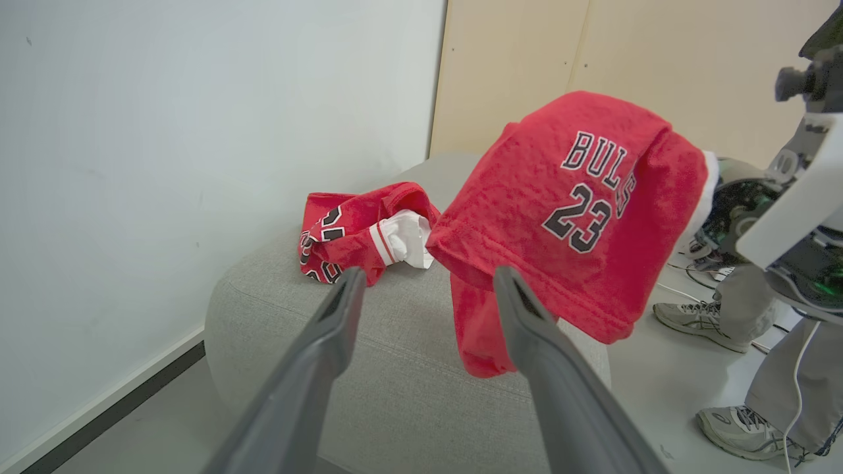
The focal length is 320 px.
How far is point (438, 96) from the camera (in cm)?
149.9
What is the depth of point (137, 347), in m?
0.562
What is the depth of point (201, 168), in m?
0.593
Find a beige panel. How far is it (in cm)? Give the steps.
Position in the image: (514, 66)
Edge pixels: (440, 69), (568, 85)
Span in the image = √((568 − 440)² + (85 − 69)²) = 129 px
Physical span ≈ 55.3 cm
Distance from the camera = focal length × physical span ÷ span in the image = 320 × 55.3 ÷ 129 = 137.2 cm
